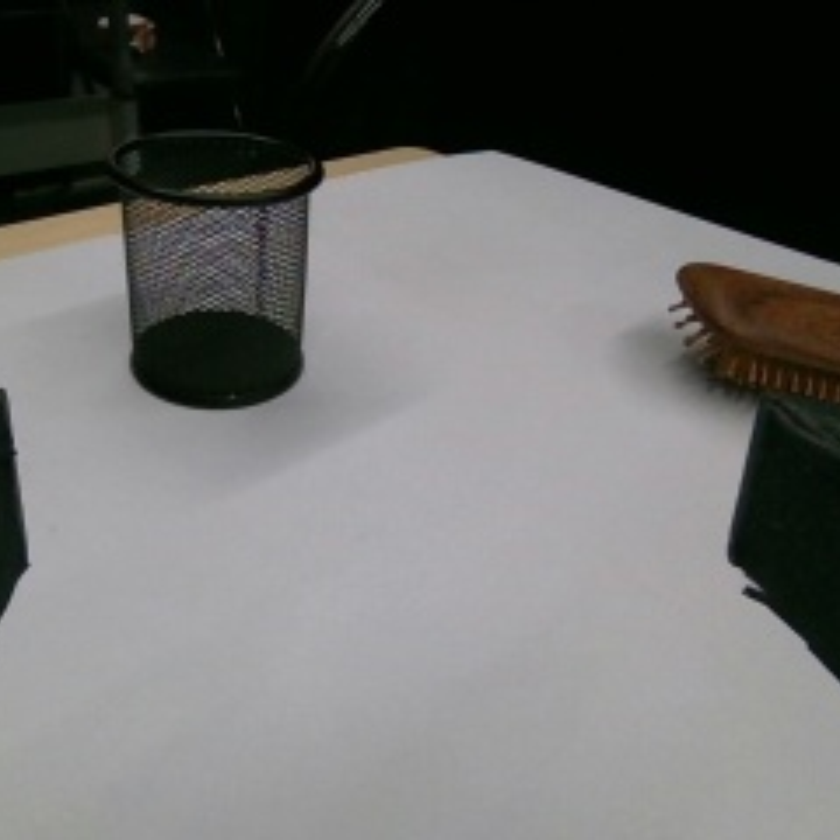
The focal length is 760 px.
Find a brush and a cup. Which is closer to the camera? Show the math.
Brush: pixel (813, 330), depth ≈ 35.7 cm
Cup: pixel (218, 264), depth ≈ 30.2 cm
Compare the depths: 30.2 < 35.7
Answer: cup
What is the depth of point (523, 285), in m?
0.473
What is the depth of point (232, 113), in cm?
212.0
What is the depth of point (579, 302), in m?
0.461
